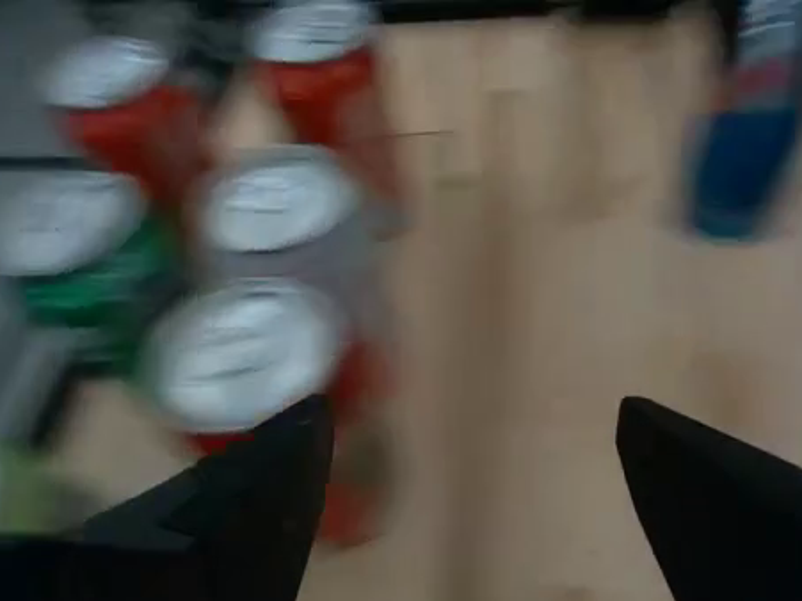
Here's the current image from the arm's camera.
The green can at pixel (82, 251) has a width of 0.059 meters.
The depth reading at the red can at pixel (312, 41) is 0.264 meters.
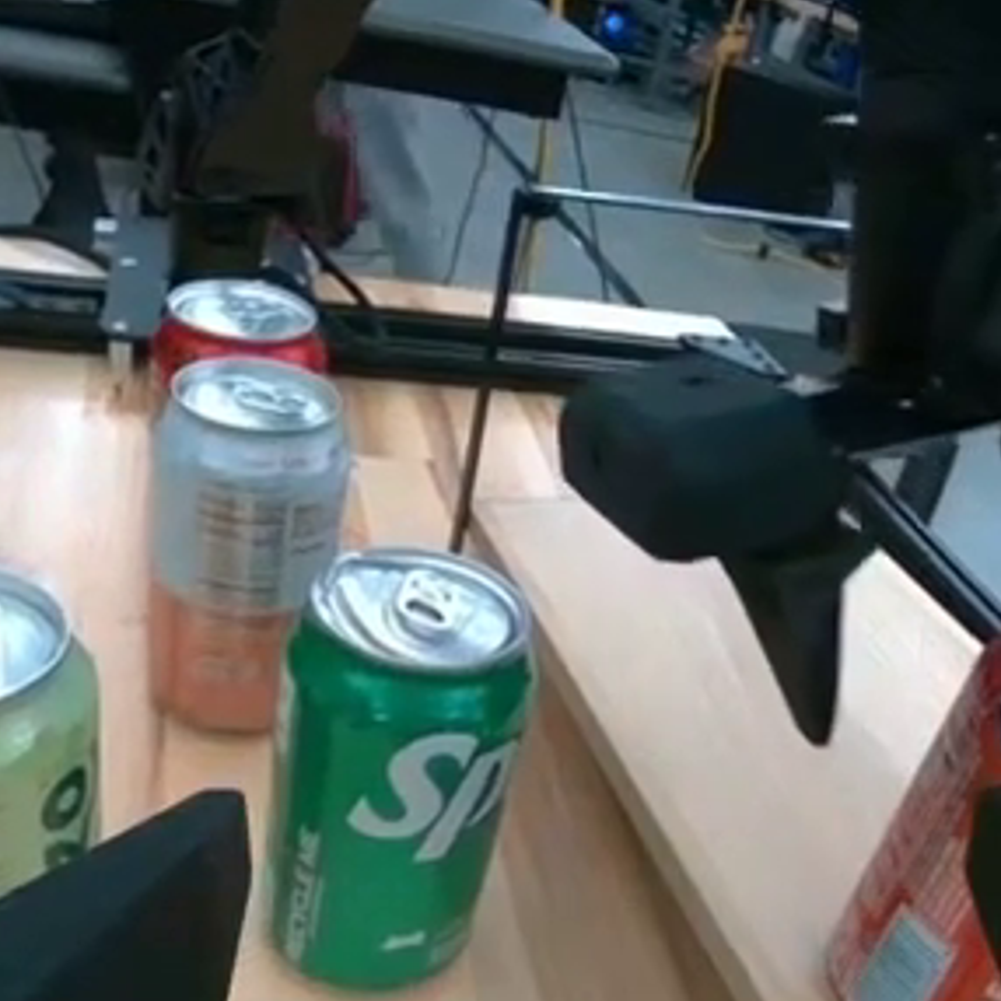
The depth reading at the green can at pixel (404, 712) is 0.275 meters.
